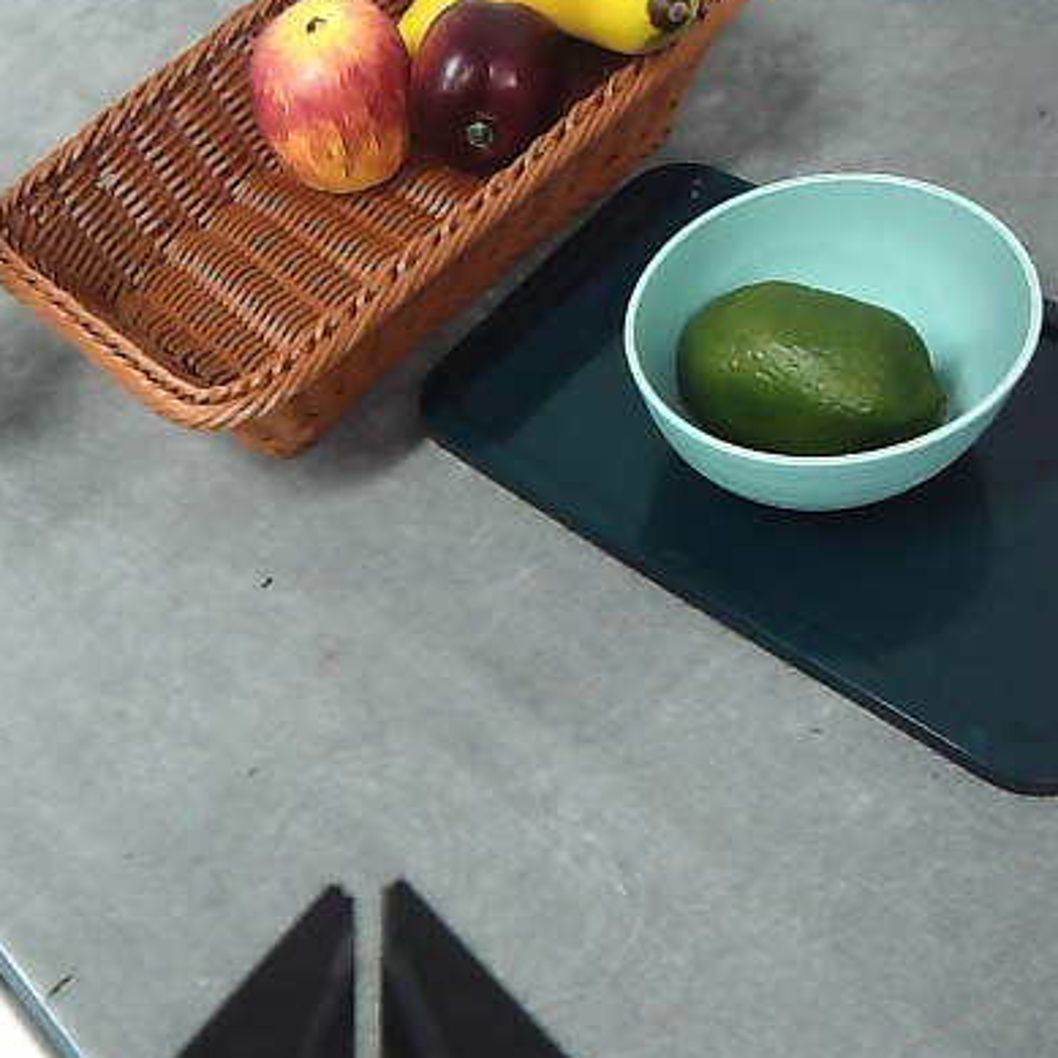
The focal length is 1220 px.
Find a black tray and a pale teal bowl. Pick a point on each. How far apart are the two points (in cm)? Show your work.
Black tray: at (1037, 626), depth: about 36.7 cm
Pale teal bowl: at (904, 246), depth: about 40.2 cm
Offset in the image plane: about 12.7 cm
Depth offset = 40.2 - 36.7 = 3.5 cm
Distance = sqrt(offset in the image plane^2 + depth offset^2) = sqrt(12.7^2 + 3.5^2) = 13.2 cm
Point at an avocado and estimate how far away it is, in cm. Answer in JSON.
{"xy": [790, 368], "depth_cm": 37.7}
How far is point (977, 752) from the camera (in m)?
0.350
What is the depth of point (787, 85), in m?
0.522
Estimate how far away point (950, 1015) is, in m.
0.323
